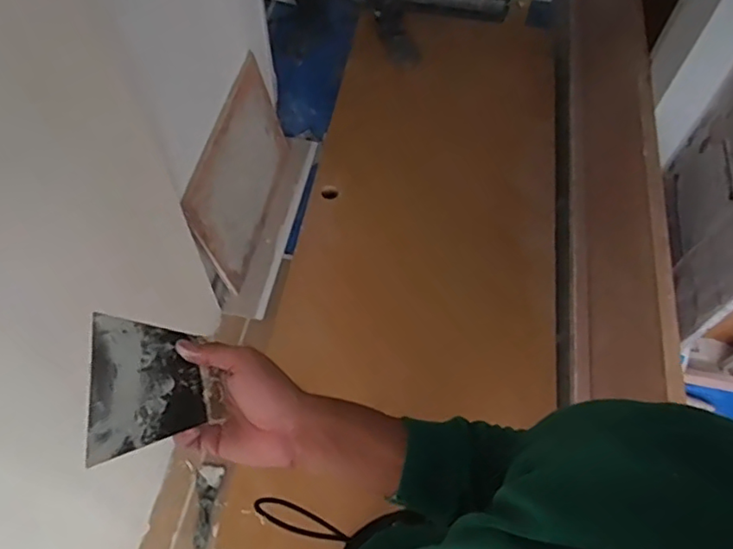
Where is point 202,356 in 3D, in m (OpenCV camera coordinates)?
(-0.135, 0.068, 0.484)

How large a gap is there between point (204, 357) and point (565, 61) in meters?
1.936

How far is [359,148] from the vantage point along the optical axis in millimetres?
2069

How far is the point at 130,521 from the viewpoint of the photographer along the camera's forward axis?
1.419m

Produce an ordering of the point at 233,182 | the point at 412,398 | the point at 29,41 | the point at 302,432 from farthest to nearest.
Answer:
the point at 233,182
the point at 412,398
the point at 29,41
the point at 302,432

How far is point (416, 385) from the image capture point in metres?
1.520

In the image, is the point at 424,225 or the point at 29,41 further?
the point at 424,225

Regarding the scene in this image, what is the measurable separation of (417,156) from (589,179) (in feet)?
1.849

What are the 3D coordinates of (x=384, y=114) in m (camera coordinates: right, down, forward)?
(0.064, -0.583, 2.133)

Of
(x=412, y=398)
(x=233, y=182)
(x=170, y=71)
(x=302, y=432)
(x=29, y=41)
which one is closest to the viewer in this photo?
(x=302, y=432)

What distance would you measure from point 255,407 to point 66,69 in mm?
656

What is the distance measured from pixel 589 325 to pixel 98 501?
1286 millimetres

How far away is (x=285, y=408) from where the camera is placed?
472 millimetres

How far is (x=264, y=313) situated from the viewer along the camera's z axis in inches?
70.15

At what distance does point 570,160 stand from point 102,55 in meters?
1.401

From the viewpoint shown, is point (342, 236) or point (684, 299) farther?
point (342, 236)

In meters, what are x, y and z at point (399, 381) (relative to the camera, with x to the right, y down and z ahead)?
(0.086, 0.279, 1.524)

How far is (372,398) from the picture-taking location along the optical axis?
153.1 centimetres

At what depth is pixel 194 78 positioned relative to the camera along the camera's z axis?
146.3 cm

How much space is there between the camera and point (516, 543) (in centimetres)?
27.6

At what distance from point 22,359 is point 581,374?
127.2cm

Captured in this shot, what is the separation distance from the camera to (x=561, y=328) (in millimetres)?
1630

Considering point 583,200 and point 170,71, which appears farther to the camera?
point 583,200
